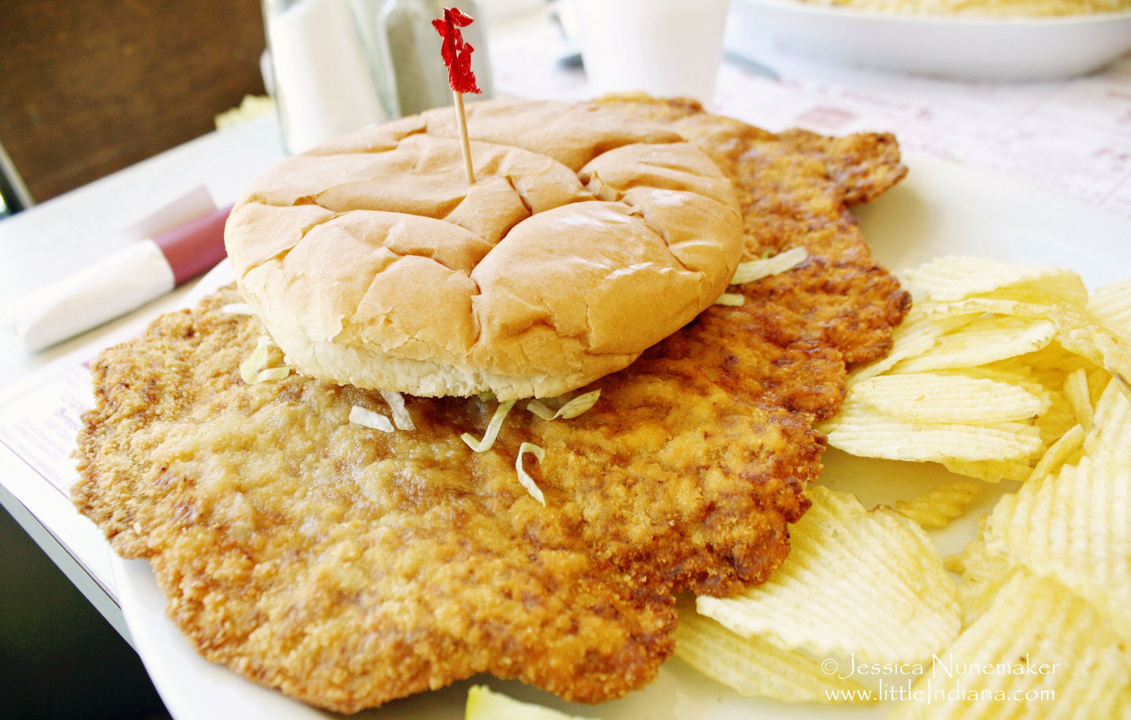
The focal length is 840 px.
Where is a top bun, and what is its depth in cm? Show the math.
Pixel: (483, 251)
Opposite edges: (239, 269), (741, 228)
Size in the image = √((741 − 239)² + (269 − 228)²) = 504 px
Physical size ≈ 10.6 cm
Depth = focal length × physical size ÷ size in the image = 840 × 10.6 ÷ 504 = 17.7 cm
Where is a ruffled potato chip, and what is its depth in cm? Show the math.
Pixel: (849, 588)
Opposite edges: (696, 601), (954, 583)
Size in the image = √((954 − 696)² + (601 − 583)²) = 259 px
Physical size ≈ 5.0 cm
Depth = focal length × physical size ÷ size in the image = 840 × 5.0 ÷ 259 = 16.2 cm
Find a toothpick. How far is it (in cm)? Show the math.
Pixel: (464, 137)
Opposite edges: (455, 91), (472, 184)
Size in the image = √((472 − 455)² + (184 − 91)²) = 95 px
Physical size ≈ 2.1 cm
Depth = focal length × physical size ÷ size in the image = 840 × 2.1 ÷ 95 = 18.6 cm
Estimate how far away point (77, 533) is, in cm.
20.0
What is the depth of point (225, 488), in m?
0.17
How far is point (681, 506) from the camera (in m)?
0.17
